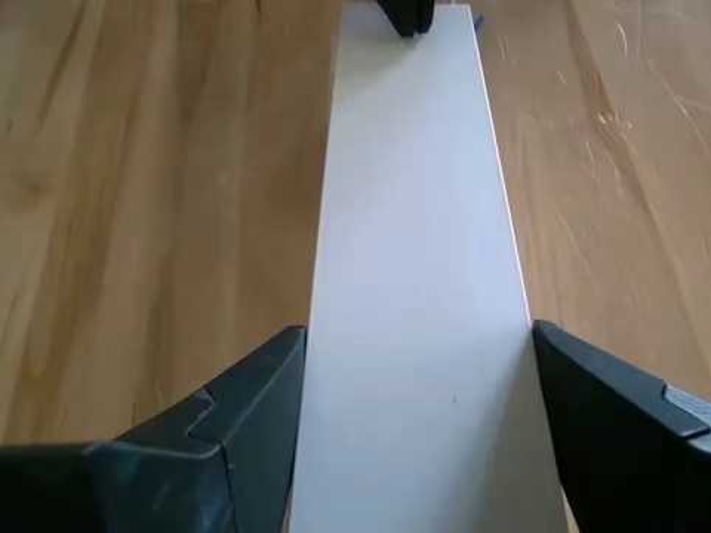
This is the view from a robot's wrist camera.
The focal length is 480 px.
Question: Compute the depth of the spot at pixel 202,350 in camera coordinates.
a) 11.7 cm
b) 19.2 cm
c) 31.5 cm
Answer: b

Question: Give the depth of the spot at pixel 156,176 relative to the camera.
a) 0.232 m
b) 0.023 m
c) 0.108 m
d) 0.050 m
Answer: a

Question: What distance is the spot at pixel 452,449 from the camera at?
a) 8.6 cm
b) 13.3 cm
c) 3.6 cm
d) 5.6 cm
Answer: a

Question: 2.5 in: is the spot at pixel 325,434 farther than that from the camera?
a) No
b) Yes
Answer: b

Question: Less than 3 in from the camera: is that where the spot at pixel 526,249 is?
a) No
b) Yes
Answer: a

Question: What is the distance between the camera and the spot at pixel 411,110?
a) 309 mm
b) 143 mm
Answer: b

